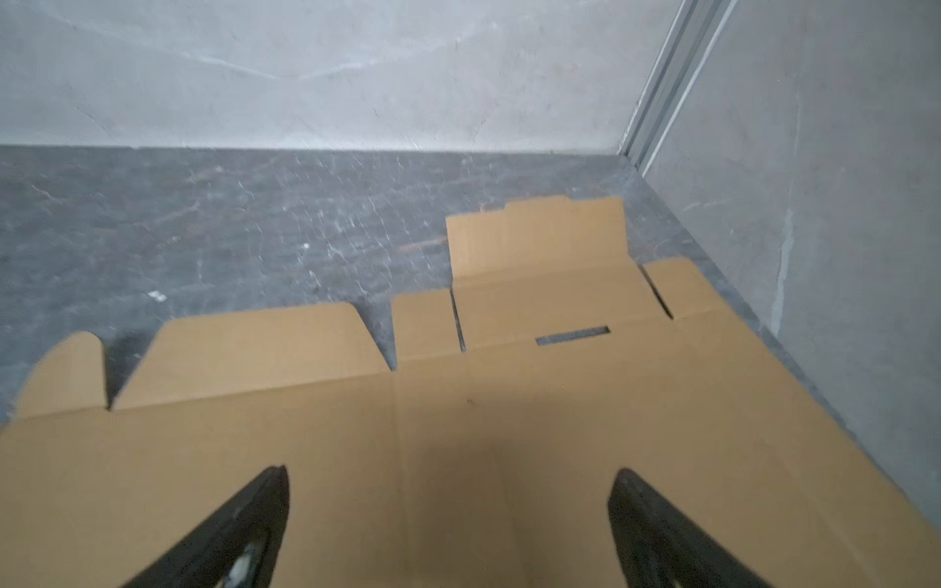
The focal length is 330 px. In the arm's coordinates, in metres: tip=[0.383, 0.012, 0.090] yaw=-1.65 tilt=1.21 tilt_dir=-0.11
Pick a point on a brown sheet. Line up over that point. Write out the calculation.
Brown sheet: pixel (458, 397)
Where the gripper would land: (434, 538)
Error right in the picture ≈ 0.014 m
Error up in the picture ≈ 0.069 m
Picture right, in the arm's axes = (cos(yaw), sin(yaw)) = (cos(-1.65), sin(-1.65)) = (-0.079, -0.997)
Picture up, in the arm's axes = (-sin(yaw), cos(yaw)) = (0.997, -0.079)
Move = error right · picture right + error up · picture up = 0.014 · (-0.079, -0.997) + 0.069 · (0.997, -0.079) = (0.068, -0.019) m
Goal = tip + move = (0.383, 0.012) + (0.068, -0.019) = (0.451, -0.007) m
Length of the move = √(0.068² + (-0.019)²) = 0.071 m
Already lined up (within 0.02 m)? 0.071 ≥ 0.02, so no
